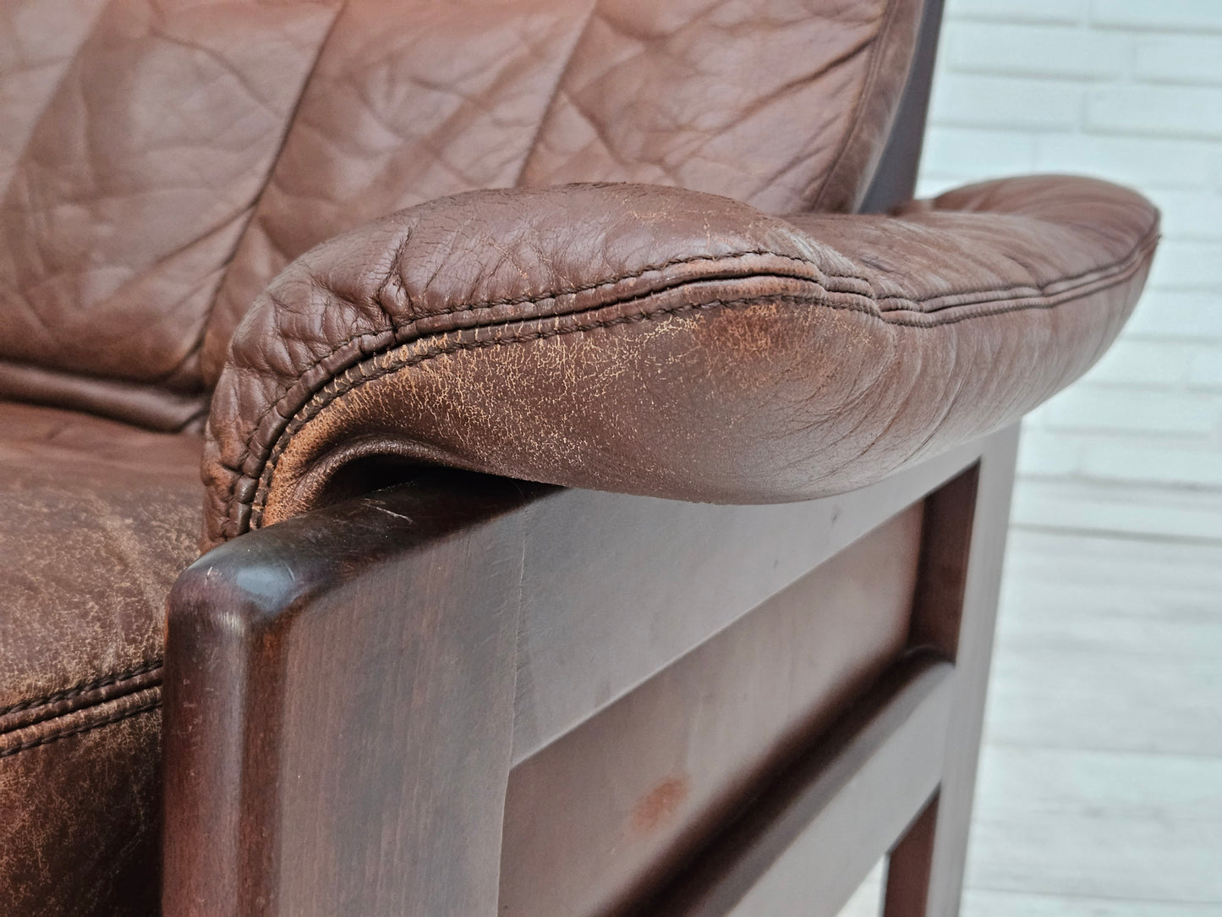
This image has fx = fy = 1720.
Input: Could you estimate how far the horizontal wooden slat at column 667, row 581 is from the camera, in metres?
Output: ~0.831 m.
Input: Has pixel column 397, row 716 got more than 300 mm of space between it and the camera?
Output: Yes.
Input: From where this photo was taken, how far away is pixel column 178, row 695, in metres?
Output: ~0.647 m.
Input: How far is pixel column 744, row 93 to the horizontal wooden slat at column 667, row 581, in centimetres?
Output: ~52.5 cm.
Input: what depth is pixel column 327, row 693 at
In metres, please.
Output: ~0.649 m.
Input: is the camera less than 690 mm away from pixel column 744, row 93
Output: No.
